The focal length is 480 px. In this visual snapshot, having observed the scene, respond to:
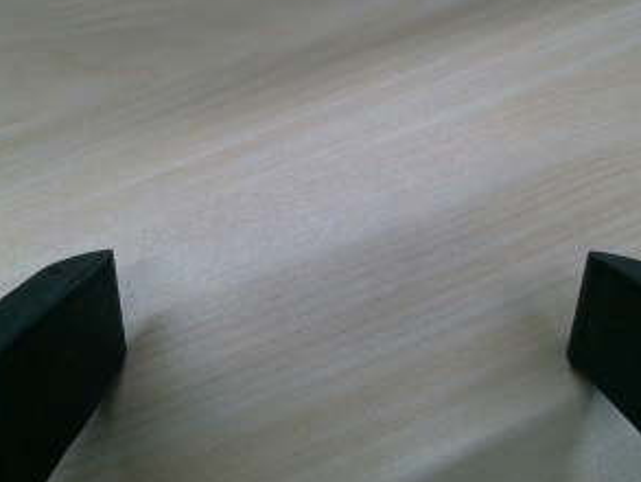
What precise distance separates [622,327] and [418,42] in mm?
150

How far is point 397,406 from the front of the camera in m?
0.131

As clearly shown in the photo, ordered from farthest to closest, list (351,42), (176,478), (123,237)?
(351,42) → (123,237) → (176,478)

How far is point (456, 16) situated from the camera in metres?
0.211

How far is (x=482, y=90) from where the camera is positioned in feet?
0.621

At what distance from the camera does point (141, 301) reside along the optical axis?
0.454ft

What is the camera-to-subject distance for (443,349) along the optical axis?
139 mm

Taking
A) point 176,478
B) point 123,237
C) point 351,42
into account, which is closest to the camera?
point 176,478

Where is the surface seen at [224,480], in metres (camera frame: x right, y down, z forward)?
(-0.025, 0.061, 0.119)

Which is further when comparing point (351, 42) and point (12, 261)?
point (351, 42)

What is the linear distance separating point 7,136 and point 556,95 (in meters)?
0.209

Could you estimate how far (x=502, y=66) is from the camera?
0.196 meters

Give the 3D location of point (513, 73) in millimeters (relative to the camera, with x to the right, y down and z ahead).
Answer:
(78, -68, 195)

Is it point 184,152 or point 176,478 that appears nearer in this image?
point 176,478

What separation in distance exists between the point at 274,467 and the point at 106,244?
85 millimetres

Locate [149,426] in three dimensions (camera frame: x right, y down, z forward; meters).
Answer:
(-0.042, 0.045, 0.113)

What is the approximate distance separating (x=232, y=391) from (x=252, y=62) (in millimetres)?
129

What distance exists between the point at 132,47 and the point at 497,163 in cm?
15.1

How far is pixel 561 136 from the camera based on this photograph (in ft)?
0.588

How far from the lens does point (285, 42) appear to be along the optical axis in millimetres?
197

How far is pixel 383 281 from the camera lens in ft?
0.485

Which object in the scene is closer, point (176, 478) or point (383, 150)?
point (176, 478)
